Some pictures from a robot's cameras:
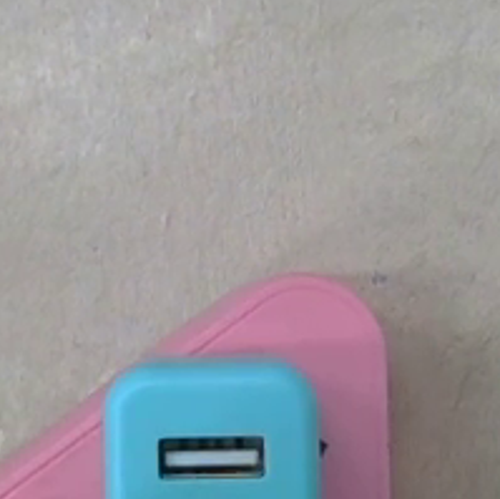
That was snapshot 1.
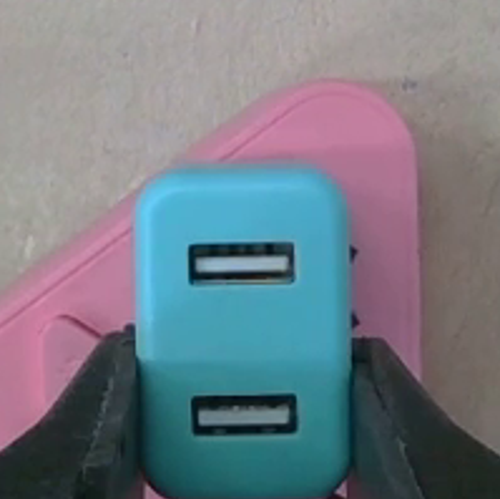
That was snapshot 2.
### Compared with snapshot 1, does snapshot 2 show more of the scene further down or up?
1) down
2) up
1

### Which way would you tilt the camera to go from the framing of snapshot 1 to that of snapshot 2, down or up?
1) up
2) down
2

